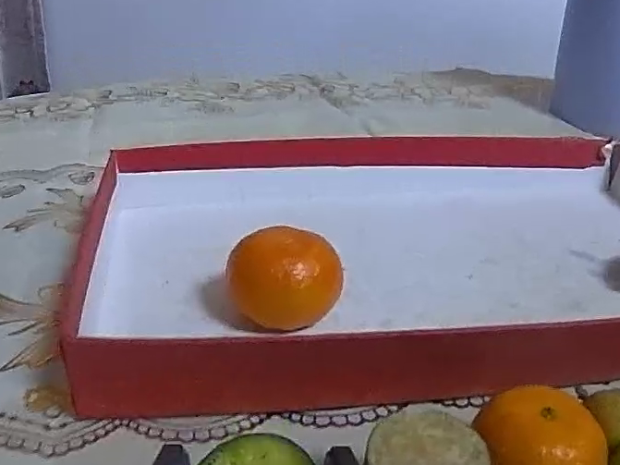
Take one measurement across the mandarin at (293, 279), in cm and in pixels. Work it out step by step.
Actual size ≈ 4.6 cm
Endpoints: (225, 279), (343, 279)
Size in the image = 343 - 225 = 118 px
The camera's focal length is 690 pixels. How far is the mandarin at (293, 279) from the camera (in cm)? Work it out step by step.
Depth = focal length × actual size / size in the image = 690 × 4.6 / 118 = 26.9 cm
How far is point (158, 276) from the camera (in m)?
0.317
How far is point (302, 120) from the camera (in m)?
0.542
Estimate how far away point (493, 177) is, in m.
0.398
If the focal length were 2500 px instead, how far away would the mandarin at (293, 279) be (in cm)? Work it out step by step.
Depth = focal length × actual size / size in the image = 2500 × 4.6 / 118 = 97.5 cm
